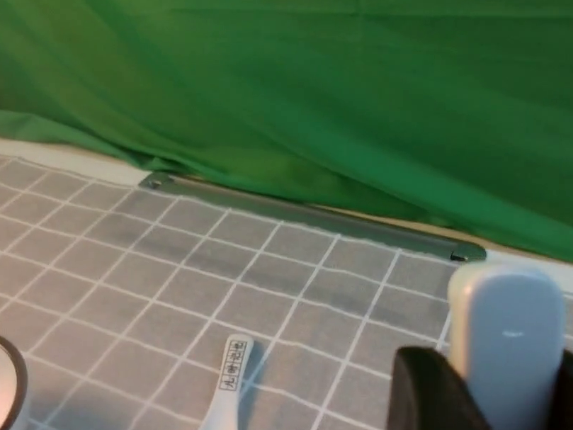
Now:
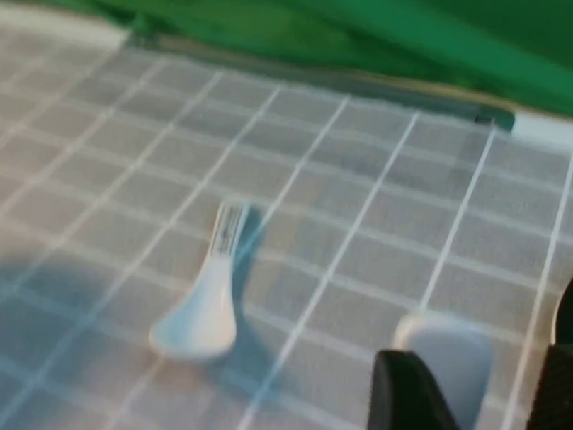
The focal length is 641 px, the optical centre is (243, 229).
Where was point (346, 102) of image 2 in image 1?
[337, 239]
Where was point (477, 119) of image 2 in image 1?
[452, 255]
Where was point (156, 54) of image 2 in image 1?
[171, 193]
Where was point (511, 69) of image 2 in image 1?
[480, 212]
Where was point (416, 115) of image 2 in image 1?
[398, 251]
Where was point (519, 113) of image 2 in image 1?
[489, 248]
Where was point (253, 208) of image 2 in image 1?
[256, 343]
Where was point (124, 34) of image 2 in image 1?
[143, 175]
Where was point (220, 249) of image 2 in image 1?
[227, 384]
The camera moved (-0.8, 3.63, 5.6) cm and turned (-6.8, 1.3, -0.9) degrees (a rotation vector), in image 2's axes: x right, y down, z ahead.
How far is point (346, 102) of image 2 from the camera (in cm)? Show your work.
Match in image 1: (337, 239)
Lens distortion: small
With the camera's turn undone = (337, 239) rotated by (6.8, -1.3, 0.9) degrees = (323, 164)
Parallax in y = 164 - 102 = 62 px
Pixels from centre = 164 - 229 = -65 px
Depth = (focal length × move down - pixels from centre × move ahead) / parallax = (641 × 3.63 - (-65) × 5.6) / 62 = (2326.83 - (-364)) / 62 = 2690.83 / 62 = 43.4 cm
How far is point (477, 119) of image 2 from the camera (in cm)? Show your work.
Match in image 1: (452, 255)
Lens distortion: small
With the camera's turn undone = (452, 255) rotated by (6.8, -1.3, 0.9) degrees = (437, 182)
Parallax in y = 182 - 119 = 63 px
Pixels from centre = 182 - 229 = -47 px
Depth = (focal length × move down - pixels from centre × move ahead) / parallax = (641 × 3.63 - (-47) × 5.6) / 63 = (2326.83 - (-263.2)) / 63 = 2590.03 / 63 = 41.1 cm
